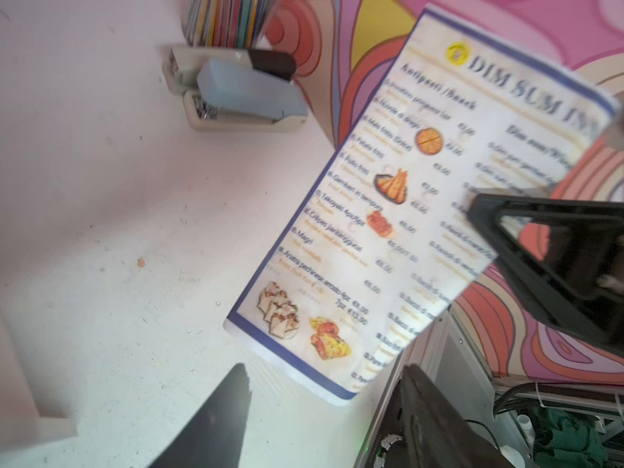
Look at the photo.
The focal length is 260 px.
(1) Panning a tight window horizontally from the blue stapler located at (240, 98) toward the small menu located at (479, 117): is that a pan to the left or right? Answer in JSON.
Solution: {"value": "right"}
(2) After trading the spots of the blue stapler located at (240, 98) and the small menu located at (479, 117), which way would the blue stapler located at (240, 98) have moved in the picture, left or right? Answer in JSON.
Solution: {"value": "right"}
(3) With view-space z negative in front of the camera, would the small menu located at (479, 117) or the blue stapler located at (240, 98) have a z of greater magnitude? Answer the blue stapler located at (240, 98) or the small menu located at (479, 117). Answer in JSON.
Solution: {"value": "the blue stapler"}
